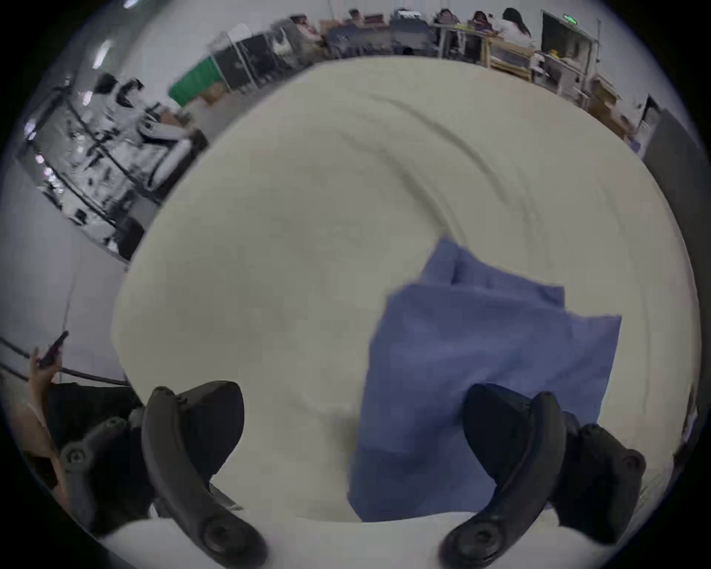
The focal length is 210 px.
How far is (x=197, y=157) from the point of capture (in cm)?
128.3

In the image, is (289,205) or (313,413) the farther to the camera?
(289,205)

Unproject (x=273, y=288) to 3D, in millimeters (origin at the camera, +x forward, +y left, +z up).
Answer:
(201, 82, -3)

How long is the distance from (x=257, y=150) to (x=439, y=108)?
350 mm

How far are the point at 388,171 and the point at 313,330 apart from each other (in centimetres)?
19.7

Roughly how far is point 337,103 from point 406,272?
41.8 cm

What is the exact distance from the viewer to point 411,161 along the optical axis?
8.92 inches

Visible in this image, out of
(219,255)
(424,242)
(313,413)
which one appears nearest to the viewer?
(313,413)

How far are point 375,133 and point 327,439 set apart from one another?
0.382 meters

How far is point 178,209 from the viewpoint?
1.093 ft

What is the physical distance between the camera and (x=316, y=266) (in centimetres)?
19.8

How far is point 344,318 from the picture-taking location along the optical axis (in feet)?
0.577

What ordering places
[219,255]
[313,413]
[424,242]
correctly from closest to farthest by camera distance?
[313,413]
[424,242]
[219,255]

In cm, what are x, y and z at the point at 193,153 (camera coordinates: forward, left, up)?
(121.9, 140.8, 114.3)

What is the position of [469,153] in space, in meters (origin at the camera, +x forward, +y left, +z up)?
(0.218, -0.151, 0.176)

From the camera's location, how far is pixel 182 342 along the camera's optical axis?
20.5 cm

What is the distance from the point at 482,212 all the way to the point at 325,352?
204 mm

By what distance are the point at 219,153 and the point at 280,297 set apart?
0.476 metres

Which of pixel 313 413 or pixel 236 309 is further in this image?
pixel 236 309

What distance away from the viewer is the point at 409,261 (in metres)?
0.182

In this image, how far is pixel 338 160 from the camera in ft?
0.829

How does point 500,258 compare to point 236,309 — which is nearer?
point 500,258

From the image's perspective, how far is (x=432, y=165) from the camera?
0.219 meters
